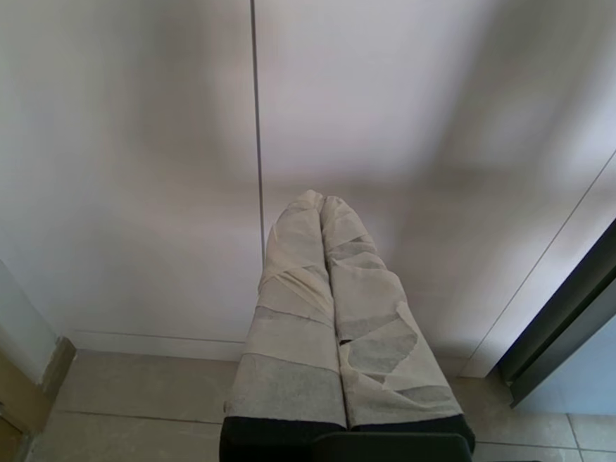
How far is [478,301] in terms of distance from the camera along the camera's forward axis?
865 mm

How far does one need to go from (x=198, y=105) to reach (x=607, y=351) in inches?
32.48

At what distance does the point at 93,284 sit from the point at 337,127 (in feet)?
1.89

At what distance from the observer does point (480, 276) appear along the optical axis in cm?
80.3

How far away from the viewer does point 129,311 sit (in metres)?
0.94

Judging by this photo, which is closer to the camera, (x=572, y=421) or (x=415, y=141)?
(x=415, y=141)

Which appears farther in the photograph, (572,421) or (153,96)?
(572,421)

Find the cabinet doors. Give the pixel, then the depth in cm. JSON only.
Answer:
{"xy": [145, 154], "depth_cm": 60.0}

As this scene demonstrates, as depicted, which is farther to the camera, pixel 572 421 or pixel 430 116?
pixel 572 421

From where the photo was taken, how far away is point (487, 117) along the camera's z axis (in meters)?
0.55

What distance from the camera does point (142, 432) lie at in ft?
3.39

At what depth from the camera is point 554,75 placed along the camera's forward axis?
51.1cm

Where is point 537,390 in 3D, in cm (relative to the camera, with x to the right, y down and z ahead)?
(49.3, 34.4, 100.7)

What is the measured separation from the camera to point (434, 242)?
2.408 ft

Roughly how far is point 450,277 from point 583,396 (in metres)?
0.49

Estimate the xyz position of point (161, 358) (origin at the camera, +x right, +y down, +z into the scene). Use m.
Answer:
(-0.371, 0.324, 1.131)

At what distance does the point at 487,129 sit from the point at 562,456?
87.6cm

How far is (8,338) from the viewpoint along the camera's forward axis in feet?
2.71
